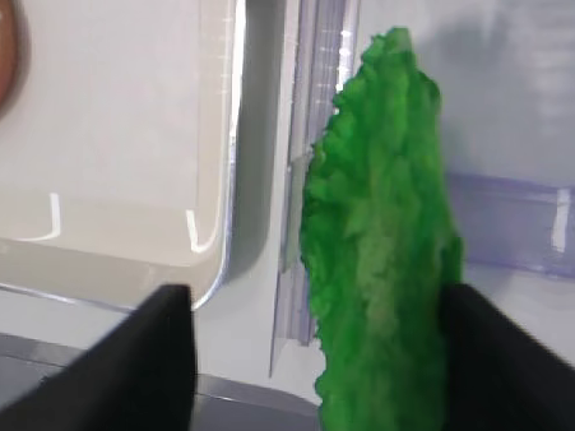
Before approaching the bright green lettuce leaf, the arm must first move 1 centimetre right and 2 centimetres down.
